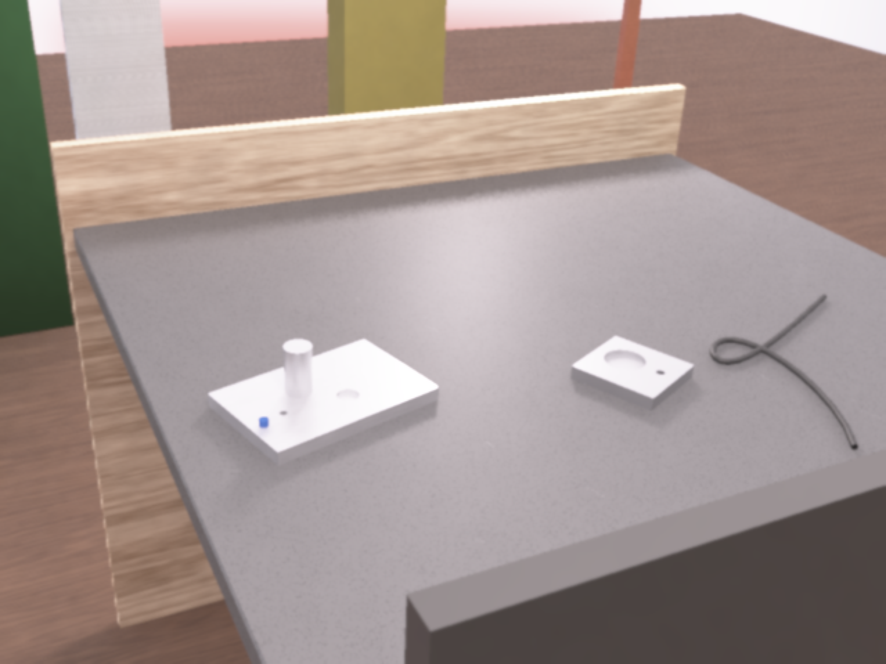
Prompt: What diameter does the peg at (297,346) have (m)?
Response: 0.026 metres

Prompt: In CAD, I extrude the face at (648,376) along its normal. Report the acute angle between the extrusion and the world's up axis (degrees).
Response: 1°

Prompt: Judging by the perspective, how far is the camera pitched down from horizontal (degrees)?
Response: 28°

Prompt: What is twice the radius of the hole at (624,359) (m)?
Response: 0.043 metres

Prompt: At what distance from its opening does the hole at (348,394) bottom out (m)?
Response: 0.004 metres

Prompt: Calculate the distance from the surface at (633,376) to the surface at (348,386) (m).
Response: 0.278 metres

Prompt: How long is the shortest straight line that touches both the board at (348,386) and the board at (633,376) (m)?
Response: 0.141 metres

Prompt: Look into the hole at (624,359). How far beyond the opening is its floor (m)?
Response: 0.005 metres

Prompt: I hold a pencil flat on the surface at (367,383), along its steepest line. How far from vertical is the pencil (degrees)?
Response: 90°

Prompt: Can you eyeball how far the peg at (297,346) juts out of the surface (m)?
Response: 0.047 metres

